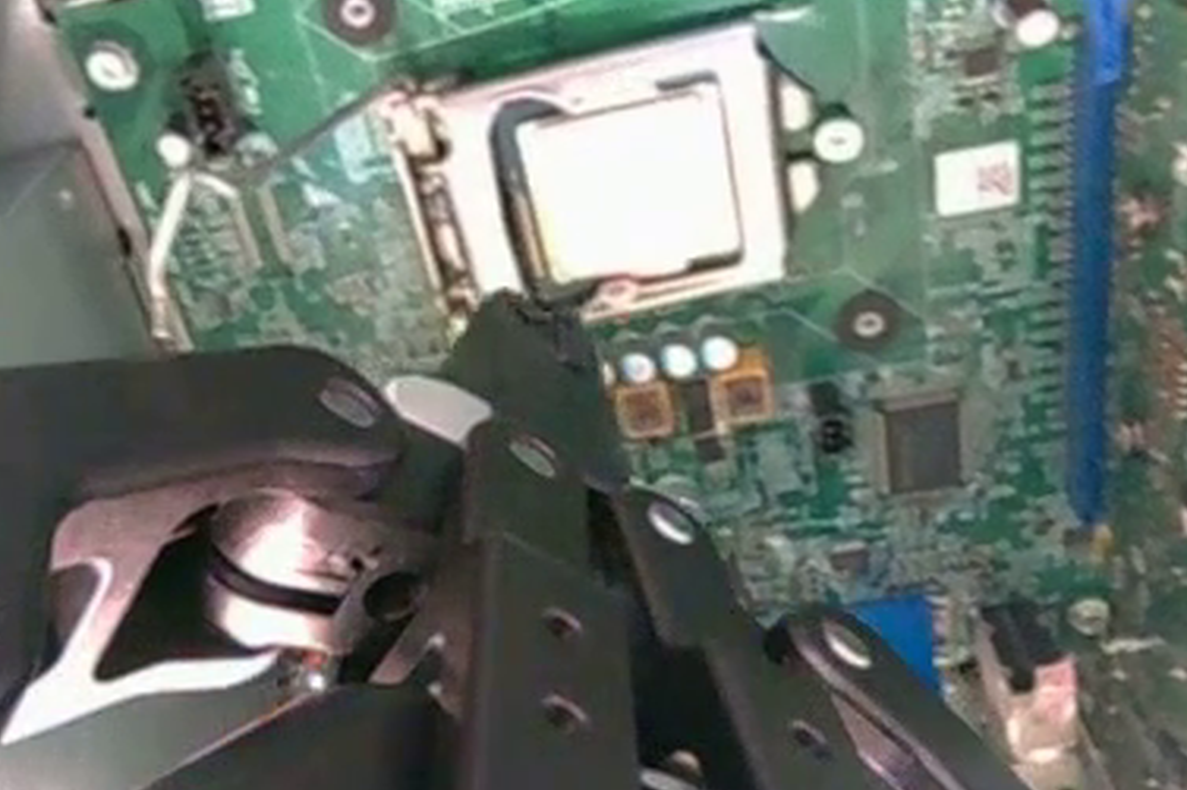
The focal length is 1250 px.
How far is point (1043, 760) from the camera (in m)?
0.251
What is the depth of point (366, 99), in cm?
21.2
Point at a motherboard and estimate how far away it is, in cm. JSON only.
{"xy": [933, 58], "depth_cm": 20.1}
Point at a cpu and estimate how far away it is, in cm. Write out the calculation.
Location: (647, 187)
Edge pixels: (525, 216), (730, 167)
Size in the image = sqrt((730 - 525)**2 + (216 - 167)**2) = 211 px
True size ~ 3.5 cm
Depth = focal length * true size / size in the image = 1250 * 3.5 / 211 = 20.7 cm
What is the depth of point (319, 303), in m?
0.237
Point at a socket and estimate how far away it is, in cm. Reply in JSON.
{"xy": [445, 180], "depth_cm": 21.3}
